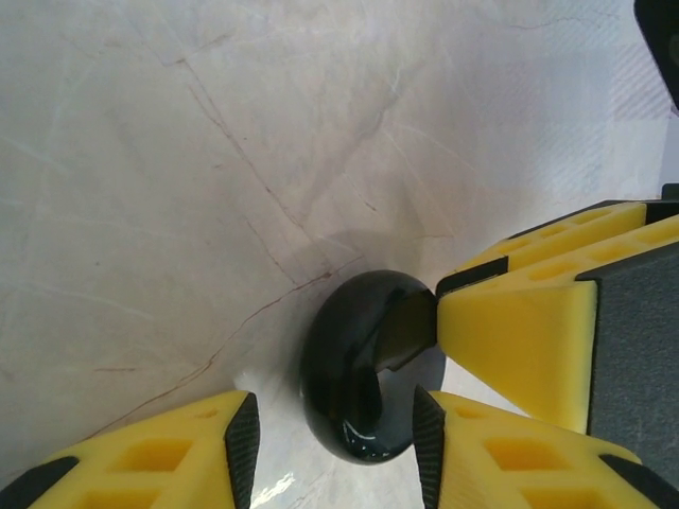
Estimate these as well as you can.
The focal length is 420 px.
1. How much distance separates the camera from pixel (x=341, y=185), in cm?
10.6 centimetres
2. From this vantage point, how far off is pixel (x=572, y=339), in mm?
81 millimetres
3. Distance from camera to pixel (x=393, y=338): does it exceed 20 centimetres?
nope
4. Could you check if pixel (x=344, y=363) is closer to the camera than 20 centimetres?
yep
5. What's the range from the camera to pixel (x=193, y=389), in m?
0.086 metres
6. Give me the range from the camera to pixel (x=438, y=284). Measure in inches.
4.9 inches
